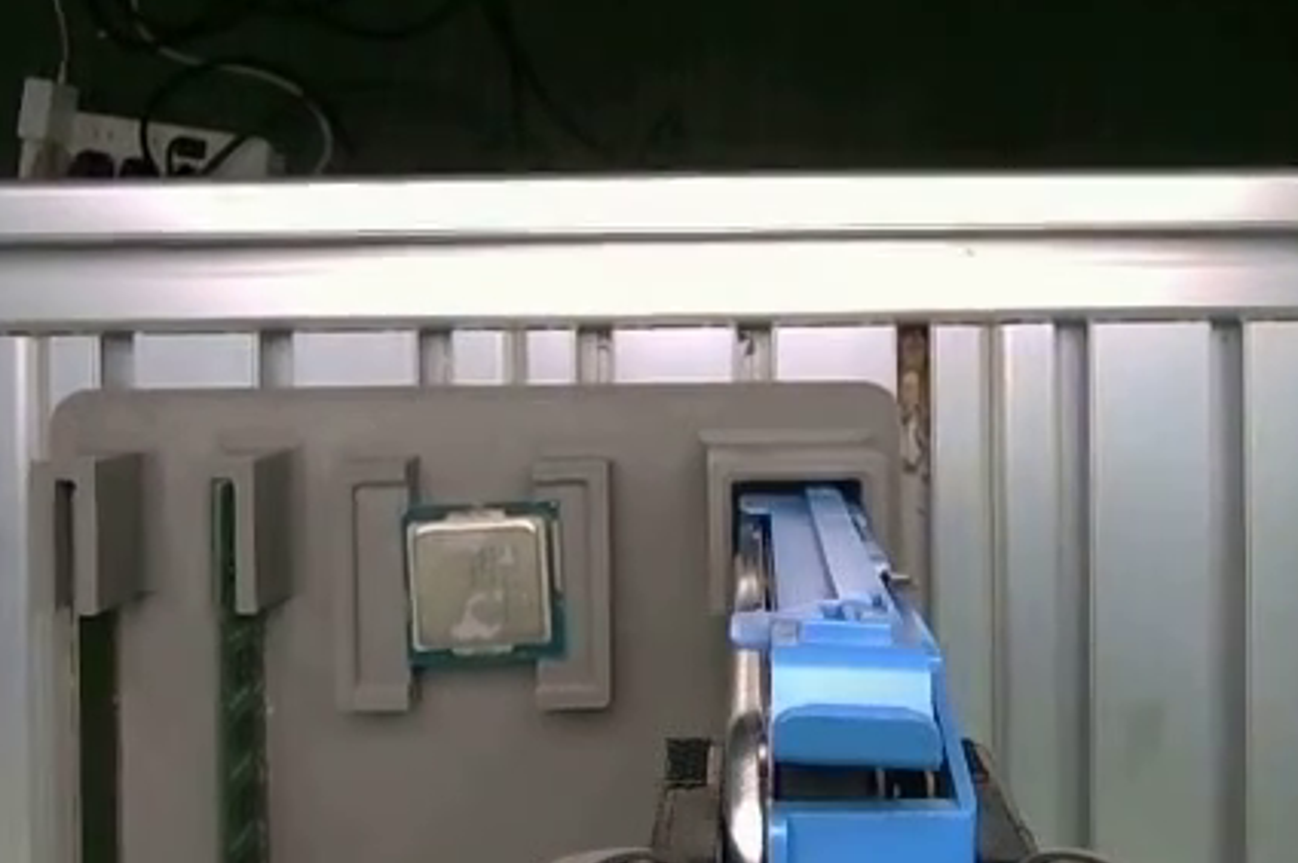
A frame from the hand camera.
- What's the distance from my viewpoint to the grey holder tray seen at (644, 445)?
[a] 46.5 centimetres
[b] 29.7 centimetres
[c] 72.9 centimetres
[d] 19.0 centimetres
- b
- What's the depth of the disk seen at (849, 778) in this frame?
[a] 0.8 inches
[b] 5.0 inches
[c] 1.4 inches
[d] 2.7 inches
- b
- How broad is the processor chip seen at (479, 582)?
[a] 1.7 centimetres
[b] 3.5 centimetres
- b
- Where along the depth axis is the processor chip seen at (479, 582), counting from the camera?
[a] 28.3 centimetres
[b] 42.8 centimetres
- a
